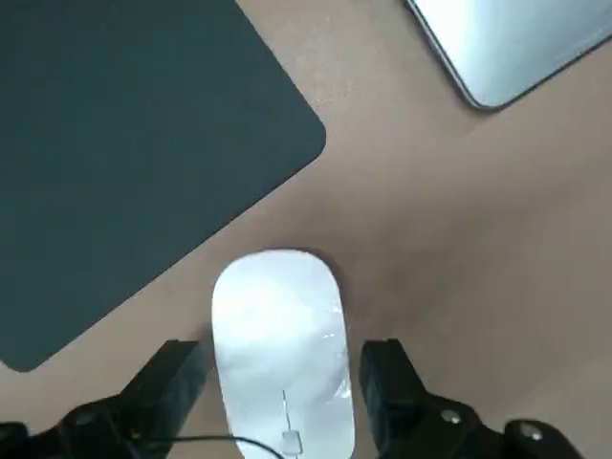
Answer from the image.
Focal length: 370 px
Please tell me the depth of pixel x=196, y=284 as seen from the camera. Give it in centimetres. Just the number.
17.9
Please tell me the depth of the white oval mouse at pixel x=276, y=343 as seen from the camera. Give it in centimetres. Just the number.
16.2
Please tell me the depth of pixel x=363, y=427 as seen from the camera. Give it in centimetres. Just the number.
18.5
Please tell me the depth of pixel x=304, y=78 as seen from the camera. Give it in centimetres. Just the number.
15.7
Please tell me the depth of pixel x=419, y=263 as seen from the camera. Give it in centimetres. Just the number.
16.7
